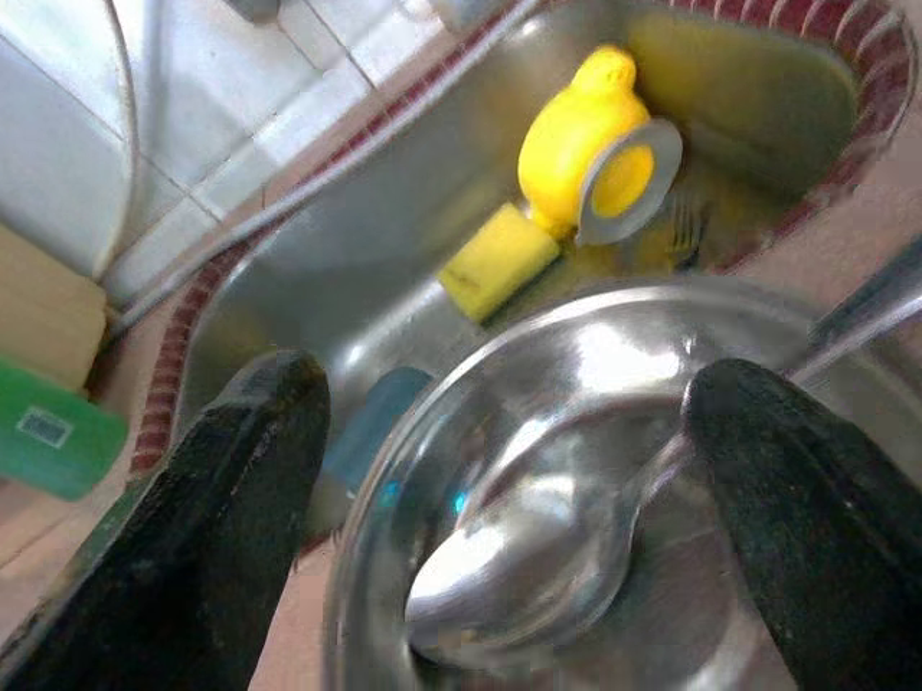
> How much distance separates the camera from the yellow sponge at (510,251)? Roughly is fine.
18 in
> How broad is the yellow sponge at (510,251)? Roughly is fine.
3 in
